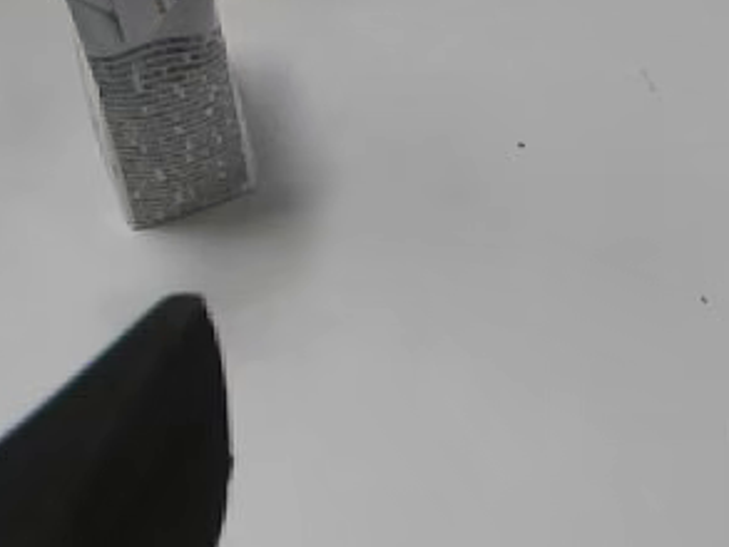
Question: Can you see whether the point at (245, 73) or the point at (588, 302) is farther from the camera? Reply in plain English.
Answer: In this photo, of the point at (245, 73) and the point at (588, 302), the more distant one is the point at (245, 73).

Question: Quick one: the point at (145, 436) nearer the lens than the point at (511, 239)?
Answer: yes

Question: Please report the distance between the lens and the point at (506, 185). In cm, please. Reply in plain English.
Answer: In this image, the depth of the point at (506, 185) is roughly 38.4 cm.

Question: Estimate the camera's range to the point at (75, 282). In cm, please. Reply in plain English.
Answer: Measured from the camera, the point at (75, 282) is 37.4 cm away.

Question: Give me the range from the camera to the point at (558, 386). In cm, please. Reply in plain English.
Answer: In this image, the depth of the point at (558, 386) is roughly 34.6 cm.

